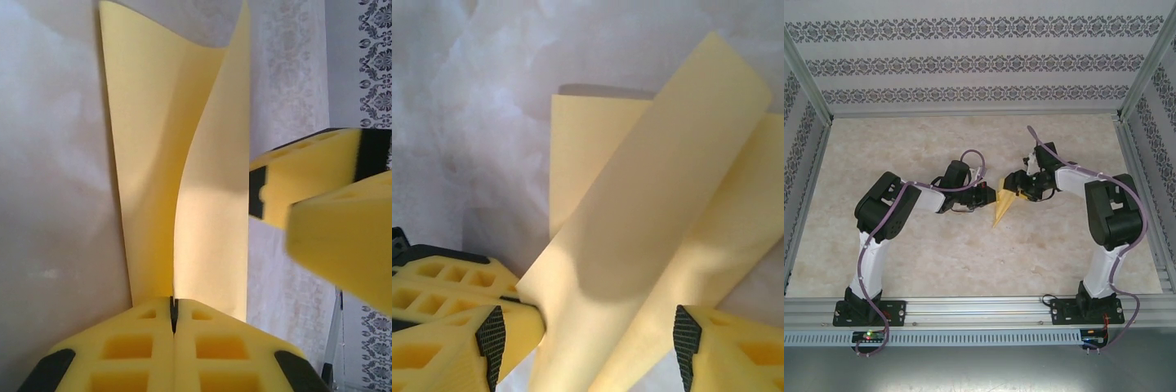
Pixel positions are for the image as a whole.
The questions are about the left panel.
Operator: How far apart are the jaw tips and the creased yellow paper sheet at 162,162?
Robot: About 4.8 cm
